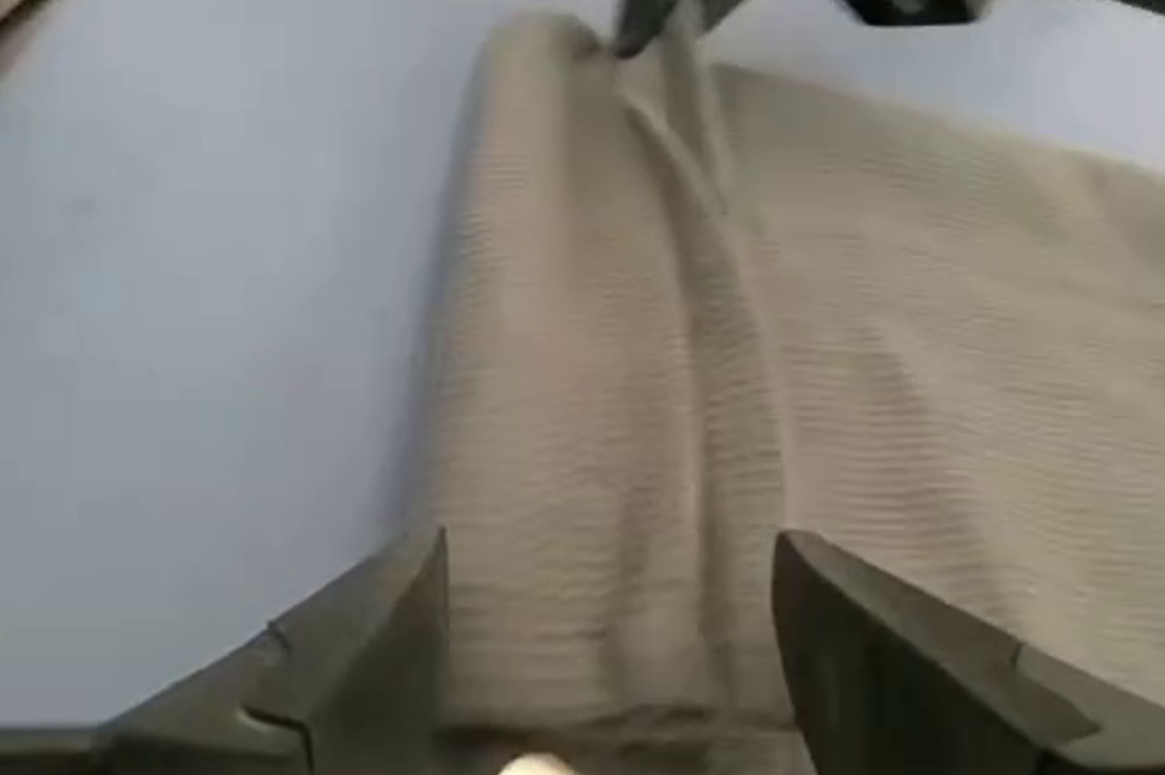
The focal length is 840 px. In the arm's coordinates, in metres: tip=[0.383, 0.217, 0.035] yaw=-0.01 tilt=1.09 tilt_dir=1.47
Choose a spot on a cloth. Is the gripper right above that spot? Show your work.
Cloth: at (851, 319)
Going straight down, the gripper lands at: (562, 667)
Error right in the image ≈ 0.083 m
Error up in the image ≈ 0.109 m
Image right, in the arm's axes = (cos(yaw), sin(yaw)) = (cos(-0.01), sin(-0.01)) = (1.000, -0.010)
Image up, in the arm's axes = (-sin(yaw), cos(yaw)) = (0.010, 1.000)
Move = error right × image right + error up × image up = 0.083 × (1.000, -0.010) + 0.109 × (0.010, 1.000) = (0.084, 0.108) m
Goal = tip + move = (0.383, 0.217) + (0.084, 0.108) = (0.467, 0.325) m
Distance to move = √(0.084² + 0.108²) = 0.137 m
Lined up (within 0.02 m)? 0.137 ≥ 0.02, so no
